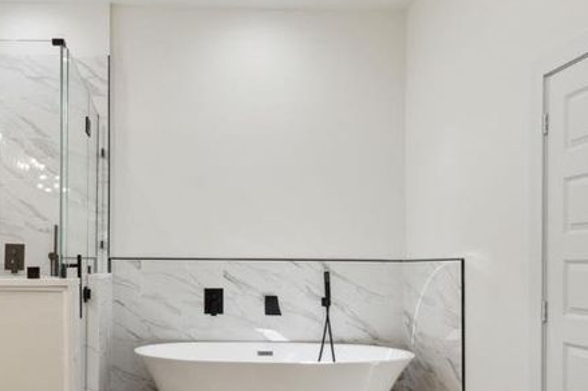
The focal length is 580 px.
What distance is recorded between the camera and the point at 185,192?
4.06m

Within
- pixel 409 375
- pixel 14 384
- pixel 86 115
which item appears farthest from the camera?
pixel 409 375

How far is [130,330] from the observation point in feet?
12.5

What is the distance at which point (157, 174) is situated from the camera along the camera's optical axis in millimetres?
4021

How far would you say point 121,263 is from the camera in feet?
12.7

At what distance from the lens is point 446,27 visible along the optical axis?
3939mm

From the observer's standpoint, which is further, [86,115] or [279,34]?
[279,34]

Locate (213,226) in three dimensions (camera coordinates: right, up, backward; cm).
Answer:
(-57, -22, -407)

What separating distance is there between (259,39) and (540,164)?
7.19 feet

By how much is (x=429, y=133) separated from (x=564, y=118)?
137cm

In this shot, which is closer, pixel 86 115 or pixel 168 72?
pixel 86 115

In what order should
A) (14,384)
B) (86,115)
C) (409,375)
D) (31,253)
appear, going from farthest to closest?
(409,375) → (86,115) → (31,253) → (14,384)

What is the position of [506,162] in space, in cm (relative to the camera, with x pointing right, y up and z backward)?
(101, 14, -316)

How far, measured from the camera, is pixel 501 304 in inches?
122

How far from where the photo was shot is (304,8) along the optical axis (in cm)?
438

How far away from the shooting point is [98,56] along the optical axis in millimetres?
3899

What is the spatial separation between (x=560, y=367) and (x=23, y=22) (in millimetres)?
3734

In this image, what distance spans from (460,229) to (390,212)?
828mm

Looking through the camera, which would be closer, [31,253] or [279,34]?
[31,253]

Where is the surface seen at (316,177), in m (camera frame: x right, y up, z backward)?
(0.14, 0.12, -4.30)

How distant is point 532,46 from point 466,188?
83 centimetres

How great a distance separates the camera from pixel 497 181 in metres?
3.23

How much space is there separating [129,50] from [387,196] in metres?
2.10
